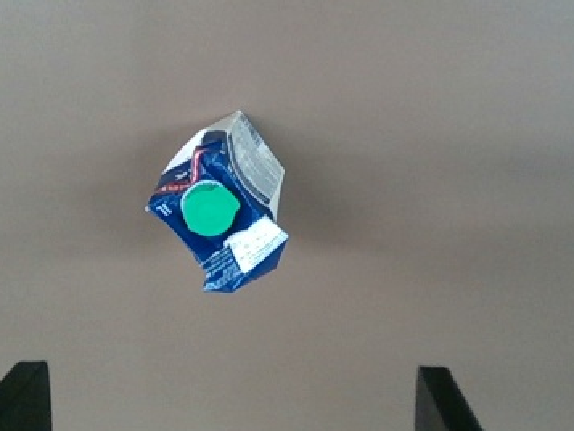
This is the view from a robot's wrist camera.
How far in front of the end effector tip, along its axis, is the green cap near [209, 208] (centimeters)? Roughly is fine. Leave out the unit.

22

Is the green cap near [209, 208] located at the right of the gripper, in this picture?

No

